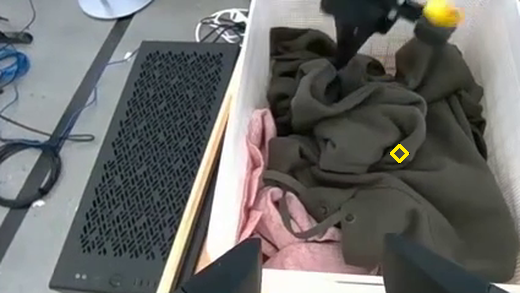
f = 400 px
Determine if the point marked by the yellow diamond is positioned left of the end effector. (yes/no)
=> no
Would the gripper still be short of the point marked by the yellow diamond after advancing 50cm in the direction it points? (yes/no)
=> no
